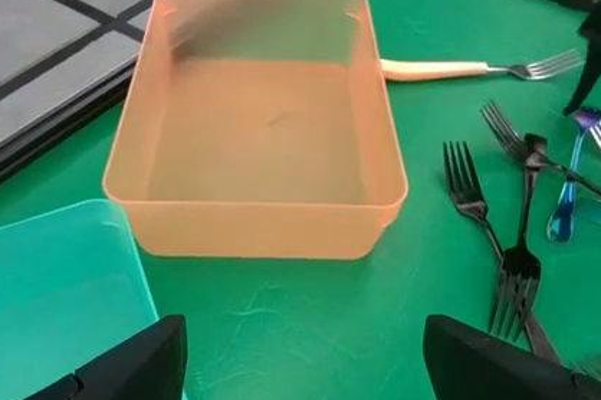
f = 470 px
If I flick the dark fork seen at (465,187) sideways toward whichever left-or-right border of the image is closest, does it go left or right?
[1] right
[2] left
1
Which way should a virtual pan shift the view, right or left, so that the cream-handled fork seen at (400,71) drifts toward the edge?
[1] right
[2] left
2
